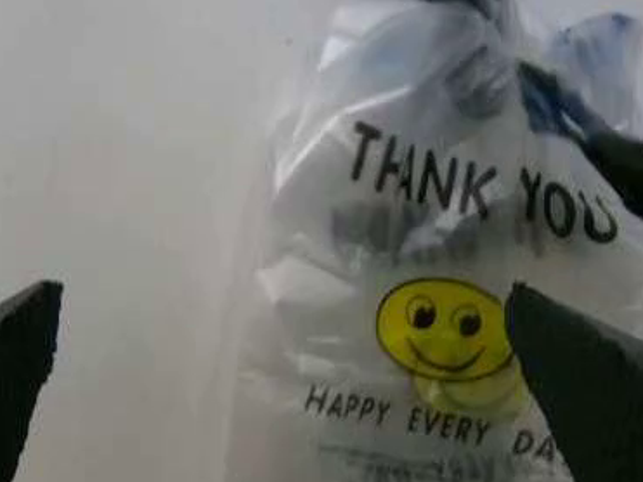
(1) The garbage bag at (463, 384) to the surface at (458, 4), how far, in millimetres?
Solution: 212 millimetres
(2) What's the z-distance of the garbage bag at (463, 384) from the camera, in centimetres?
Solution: 44.6 centimetres
